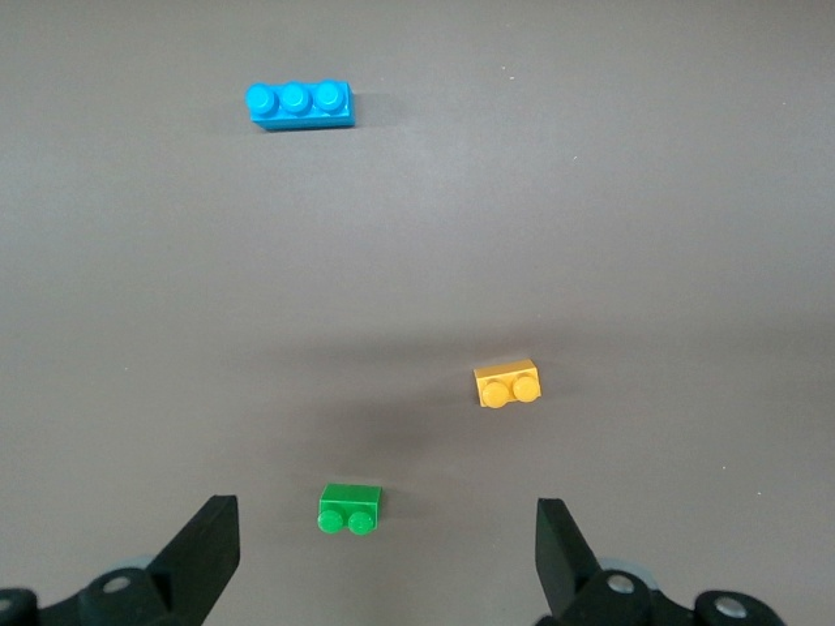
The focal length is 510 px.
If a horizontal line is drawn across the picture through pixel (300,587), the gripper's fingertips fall above it.
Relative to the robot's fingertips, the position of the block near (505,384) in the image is higher.
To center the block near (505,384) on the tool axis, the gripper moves 3.7 inches right and 1.3 inches down.
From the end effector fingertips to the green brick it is 16.0 inches.
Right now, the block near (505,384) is 14.1 inches from the gripper tips.
